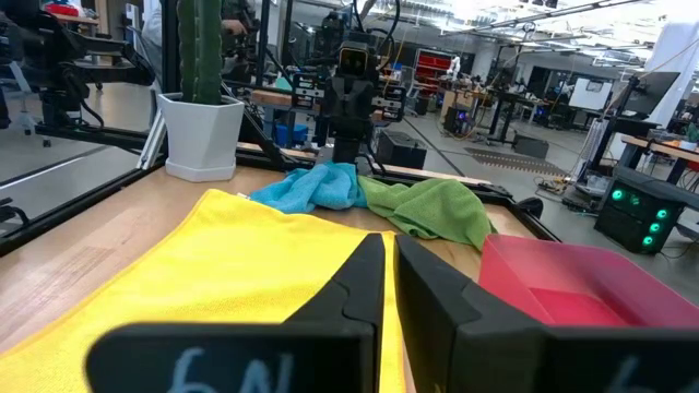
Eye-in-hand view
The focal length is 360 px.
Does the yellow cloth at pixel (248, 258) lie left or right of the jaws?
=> left
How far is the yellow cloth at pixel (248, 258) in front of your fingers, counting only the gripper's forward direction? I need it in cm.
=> 28.3
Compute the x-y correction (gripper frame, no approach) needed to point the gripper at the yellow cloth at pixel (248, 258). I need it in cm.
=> left: 13.4, then down: 16.6
